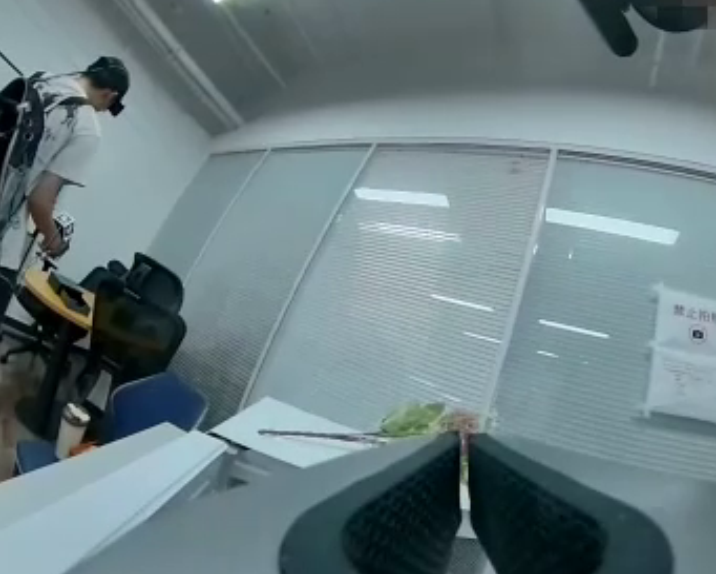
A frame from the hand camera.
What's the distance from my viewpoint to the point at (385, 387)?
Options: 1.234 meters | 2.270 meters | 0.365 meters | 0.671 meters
1.234 meters
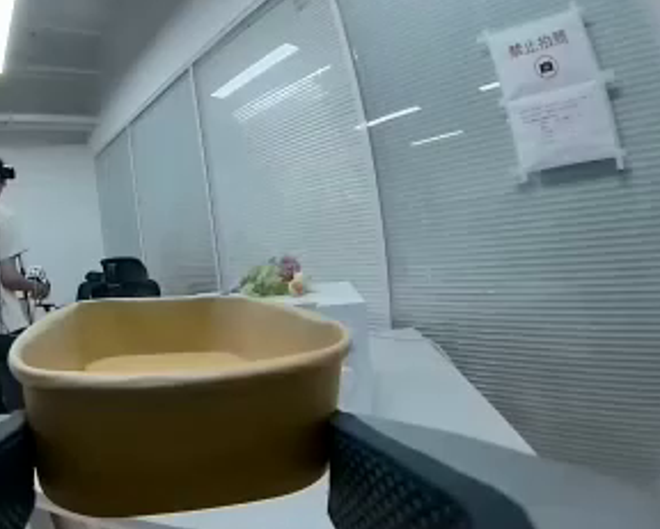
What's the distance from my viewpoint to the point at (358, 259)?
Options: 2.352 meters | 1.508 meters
1.508 meters
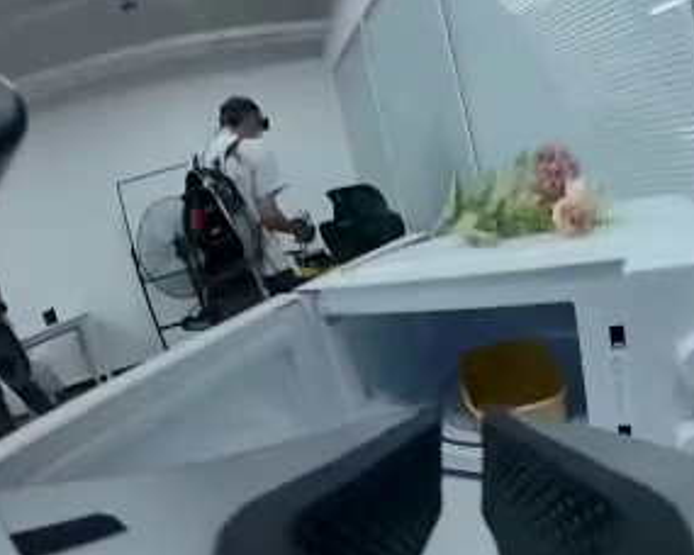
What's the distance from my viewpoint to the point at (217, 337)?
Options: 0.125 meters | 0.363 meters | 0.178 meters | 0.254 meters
0.363 meters
